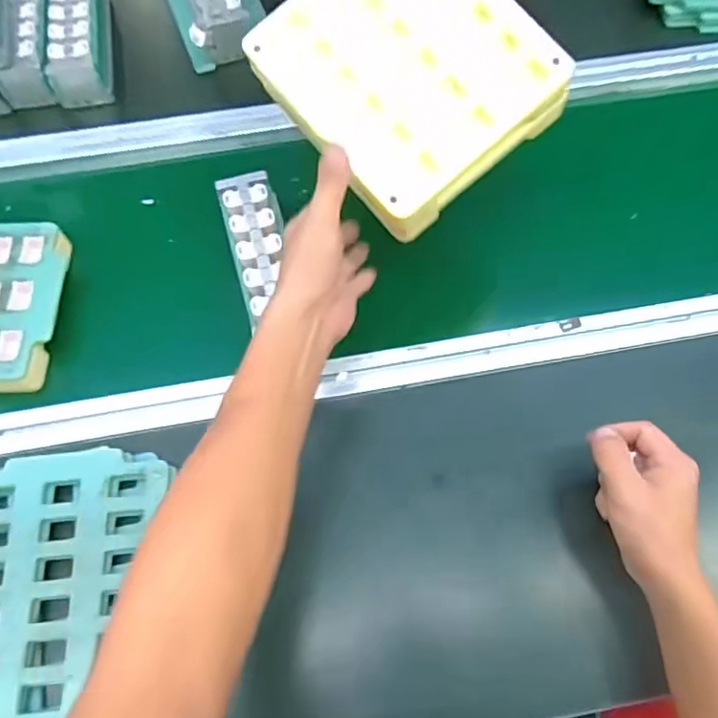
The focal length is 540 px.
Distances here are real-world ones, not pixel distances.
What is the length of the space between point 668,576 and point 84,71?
77.8cm

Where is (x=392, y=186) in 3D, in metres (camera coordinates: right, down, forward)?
(0.029, -0.126, 0.439)

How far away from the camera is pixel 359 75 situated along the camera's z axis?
0.47 metres

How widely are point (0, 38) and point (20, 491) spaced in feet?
1.69

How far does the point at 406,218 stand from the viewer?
438 mm

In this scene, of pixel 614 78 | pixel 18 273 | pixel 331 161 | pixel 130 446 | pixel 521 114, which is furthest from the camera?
pixel 614 78

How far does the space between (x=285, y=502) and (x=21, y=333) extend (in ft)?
1.17

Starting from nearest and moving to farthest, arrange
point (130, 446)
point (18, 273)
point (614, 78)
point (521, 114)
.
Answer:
point (521, 114) < point (130, 446) < point (18, 273) < point (614, 78)

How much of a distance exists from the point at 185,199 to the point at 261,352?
370 mm

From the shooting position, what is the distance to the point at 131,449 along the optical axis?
493 mm

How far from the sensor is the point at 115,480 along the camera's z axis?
0.47 m

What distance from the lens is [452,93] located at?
1.494 ft

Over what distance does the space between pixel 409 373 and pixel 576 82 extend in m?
0.45

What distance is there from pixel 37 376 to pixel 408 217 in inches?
15.08

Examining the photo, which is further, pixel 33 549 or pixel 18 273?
pixel 18 273

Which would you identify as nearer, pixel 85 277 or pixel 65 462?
pixel 65 462

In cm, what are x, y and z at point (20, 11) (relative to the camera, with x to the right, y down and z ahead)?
(-38.6, -38.9, 72.2)

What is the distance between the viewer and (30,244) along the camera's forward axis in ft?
1.96

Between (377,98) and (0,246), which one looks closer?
(377,98)

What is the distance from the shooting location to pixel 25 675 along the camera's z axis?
397mm

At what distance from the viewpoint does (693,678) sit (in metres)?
0.33

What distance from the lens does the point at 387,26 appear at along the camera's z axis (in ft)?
1.55

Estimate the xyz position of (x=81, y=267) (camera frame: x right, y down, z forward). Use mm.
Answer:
(-299, -91, 633)
